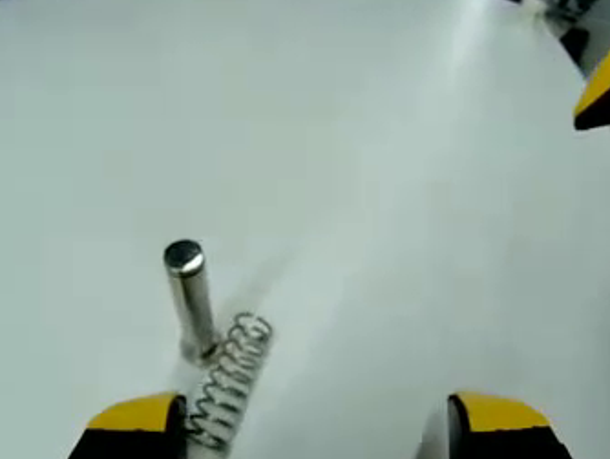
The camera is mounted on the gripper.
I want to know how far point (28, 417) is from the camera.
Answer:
106 millimetres
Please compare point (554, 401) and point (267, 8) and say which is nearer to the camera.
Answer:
point (554, 401)
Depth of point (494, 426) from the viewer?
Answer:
80 millimetres
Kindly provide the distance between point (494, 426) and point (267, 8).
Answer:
528 millimetres
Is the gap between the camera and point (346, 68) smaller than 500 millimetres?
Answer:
yes
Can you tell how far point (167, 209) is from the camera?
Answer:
188 millimetres
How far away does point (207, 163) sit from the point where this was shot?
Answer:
216 millimetres
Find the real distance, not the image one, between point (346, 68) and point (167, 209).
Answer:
230 millimetres
